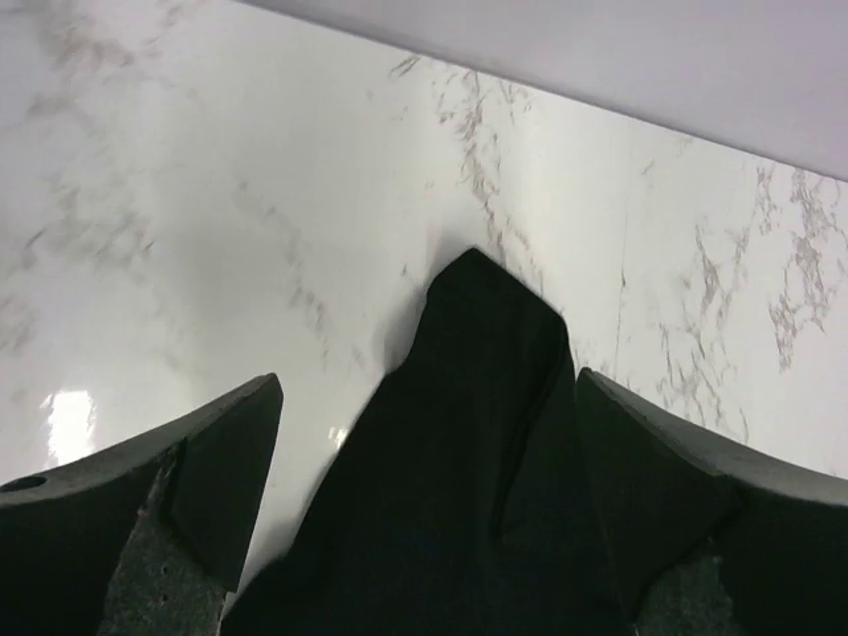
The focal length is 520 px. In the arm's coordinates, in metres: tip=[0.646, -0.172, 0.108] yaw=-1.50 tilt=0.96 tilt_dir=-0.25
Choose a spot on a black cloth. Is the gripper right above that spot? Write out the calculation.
Black cloth: at (452, 520)
Going straight down, the gripper lands at: (349, 366)
Offset right in the picture ~ 0.048 m
Offset up in the picture ~ -0.073 m
Picture right, in the arm's axes = (cos(yaw), sin(yaw)) = (cos(-1.50), sin(-1.50)) = (0.071, -0.997)
Picture up, in the arm's axes = (-sin(yaw), cos(yaw)) = (0.997, 0.071)
Move = offset right * picture right + offset up * picture up = 0.048 * (0.071, -0.997) + (-0.073) * (0.997, 0.071) = (-0.069, -0.053) m
Goal = tip + move = (0.646, -0.172) + (-0.069, -0.053) = (0.577, -0.225) m
Distance to move = sqrt((-0.069)**2 + (-0.053)**2) = 0.087 m
Lined up (within 0.02 m)? 0.087 >= 0.02, so no
